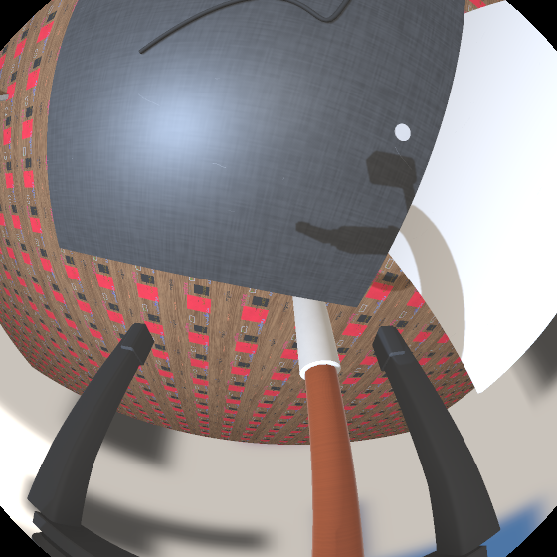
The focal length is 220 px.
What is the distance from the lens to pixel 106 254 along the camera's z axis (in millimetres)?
291

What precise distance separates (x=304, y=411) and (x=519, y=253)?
2581mm

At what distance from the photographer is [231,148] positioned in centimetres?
21.9

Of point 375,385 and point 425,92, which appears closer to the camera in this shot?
point 425,92

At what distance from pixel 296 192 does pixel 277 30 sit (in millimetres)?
205

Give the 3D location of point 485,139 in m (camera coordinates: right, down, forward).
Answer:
(0.470, -0.314, 0.277)

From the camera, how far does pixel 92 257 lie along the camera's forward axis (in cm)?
104.8

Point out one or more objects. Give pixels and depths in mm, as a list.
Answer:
- coin (402, 132): 200 mm

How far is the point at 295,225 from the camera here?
0.28 m

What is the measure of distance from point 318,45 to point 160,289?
132.9cm

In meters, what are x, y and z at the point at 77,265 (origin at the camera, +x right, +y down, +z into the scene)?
(-1.358, -0.091, 1.075)

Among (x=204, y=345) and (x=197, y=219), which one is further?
(x=204, y=345)

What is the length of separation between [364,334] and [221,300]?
98.9cm

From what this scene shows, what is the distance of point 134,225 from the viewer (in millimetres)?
267

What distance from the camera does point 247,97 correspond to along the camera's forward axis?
0.607ft

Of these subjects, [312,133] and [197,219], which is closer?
[312,133]

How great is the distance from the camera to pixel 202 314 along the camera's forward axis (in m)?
1.31

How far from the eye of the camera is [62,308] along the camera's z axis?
1.32 meters
